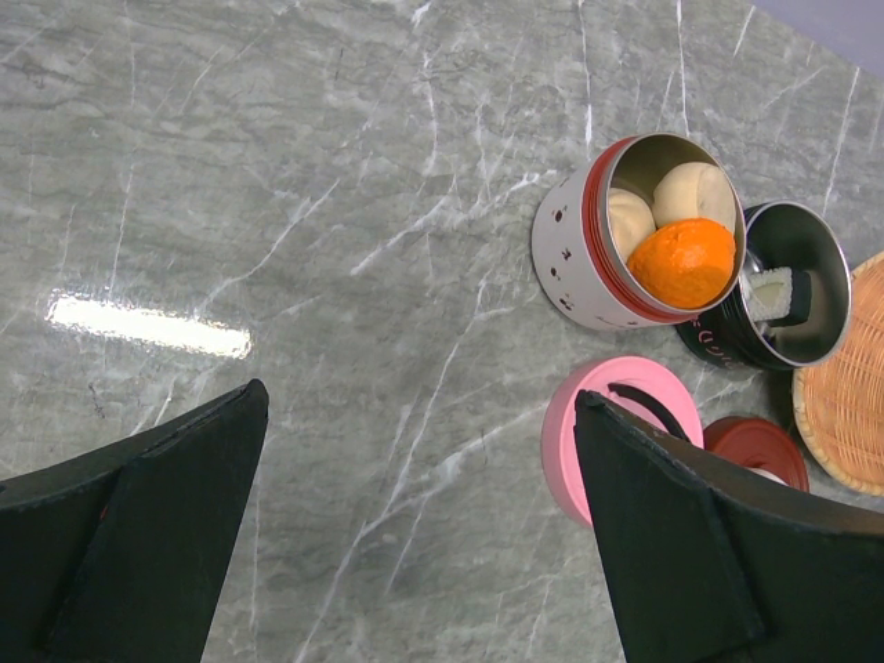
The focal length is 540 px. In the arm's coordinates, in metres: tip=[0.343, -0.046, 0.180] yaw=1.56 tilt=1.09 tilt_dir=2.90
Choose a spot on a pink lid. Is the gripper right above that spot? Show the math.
Pink lid: pixel (642, 373)
Going straight down, the gripper lands at: (311, 409)
Gap right in the picture ≈ 0.218 m
Gap up in the picture ≈ 0.028 m
Picture right, in the arm's axes = (cos(yaw), sin(yaw)) = (cos(1.56), sin(1.56)) = (0.011, 1.000)
Picture up, in the arm's axes = (-sin(yaw), cos(yaw)) = (-1.000, 0.011)
Move = gap right × picture right + gap up × picture up = 0.218 × (0.011, 1.000) + 0.028 × (-1.000, 0.011) = (-0.026, 0.218) m
Goal = tip + move = (0.343, -0.046) + (-0.026, 0.218) = (0.317, 0.172) m
Distance to move = √((-0.026)² + 0.218²) = 0.220 m
Lined up (within 0.02 m)? 0.220 ≥ 0.02, so no
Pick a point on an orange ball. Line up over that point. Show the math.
Orange ball: pixel (683, 263)
Going straight down, the gripper lands at: (311, 409)
Gap right in the picture ≈ 0.180 m
Gap up in the picture ≈ 0.081 m
Picture right, in the arm's axes = (cos(yaw), sin(yaw)) = (cos(1.56), sin(1.56)) = (0.011, 1.000)
Picture up, in the arm's axes = (-sin(yaw), cos(yaw)) = (-1.000, 0.011)
Move = gap right × picture right + gap up × picture up = 0.180 × (0.011, 1.000) + 0.081 × (-1.000, 0.011) = (-0.079, 0.181) m
Goal = tip + move = (0.343, -0.046) + (-0.079, 0.181) = (0.264, 0.135) m
Distance to move = √((-0.079)² + 0.181²) = 0.197 m
Lined up already (within 0.02 m)? 0.197 ≥ 0.02, so no
